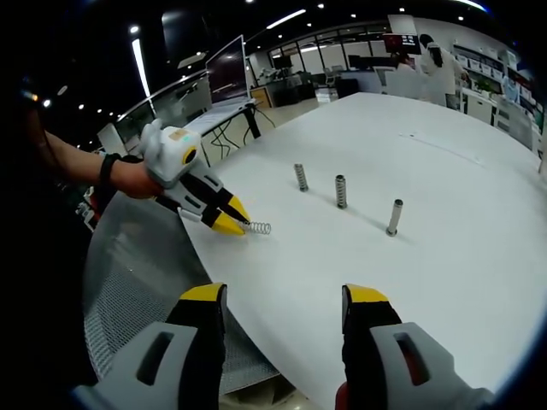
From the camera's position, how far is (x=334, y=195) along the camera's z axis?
0.31 m

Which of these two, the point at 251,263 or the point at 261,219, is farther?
the point at 261,219

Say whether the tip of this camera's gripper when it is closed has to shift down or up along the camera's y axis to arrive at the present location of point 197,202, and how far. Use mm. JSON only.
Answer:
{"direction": "up", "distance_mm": 71}

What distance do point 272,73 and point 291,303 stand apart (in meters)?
5.79

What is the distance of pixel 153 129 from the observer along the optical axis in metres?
0.16

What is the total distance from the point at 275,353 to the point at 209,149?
136.91 inches

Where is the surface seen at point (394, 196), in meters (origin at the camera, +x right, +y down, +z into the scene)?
(0.193, -0.022, 0.264)

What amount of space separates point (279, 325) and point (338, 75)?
5.37 m

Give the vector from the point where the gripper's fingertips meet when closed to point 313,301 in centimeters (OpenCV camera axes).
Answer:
(3.4, 4.7, 6.4)

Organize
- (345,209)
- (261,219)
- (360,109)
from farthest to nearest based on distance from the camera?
(360,109), (261,219), (345,209)

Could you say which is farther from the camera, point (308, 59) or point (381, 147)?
point (308, 59)

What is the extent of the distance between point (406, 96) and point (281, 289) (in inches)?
51.85

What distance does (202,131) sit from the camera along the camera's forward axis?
1.490 ft

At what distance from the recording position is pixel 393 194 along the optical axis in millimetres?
268

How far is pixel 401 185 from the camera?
0.28 metres

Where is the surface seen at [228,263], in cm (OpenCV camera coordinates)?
(-8.1, 8.5, 26.6)

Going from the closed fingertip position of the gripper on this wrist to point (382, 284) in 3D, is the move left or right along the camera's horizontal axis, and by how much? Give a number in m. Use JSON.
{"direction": "right", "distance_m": 0.116}

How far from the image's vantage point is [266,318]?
189 mm

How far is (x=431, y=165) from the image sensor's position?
28.6 cm

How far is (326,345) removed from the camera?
0.481 feet

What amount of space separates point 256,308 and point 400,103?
0.99 meters

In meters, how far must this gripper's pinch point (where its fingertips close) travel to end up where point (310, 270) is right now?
0.10

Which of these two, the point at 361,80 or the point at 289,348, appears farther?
the point at 361,80

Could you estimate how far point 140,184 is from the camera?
20.8 centimetres

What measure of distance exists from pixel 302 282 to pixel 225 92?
2.271 feet

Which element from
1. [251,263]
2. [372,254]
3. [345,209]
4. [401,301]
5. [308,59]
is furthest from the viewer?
[308,59]

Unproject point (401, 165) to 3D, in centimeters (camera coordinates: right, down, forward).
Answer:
(25.5, -9.2, 31.4)
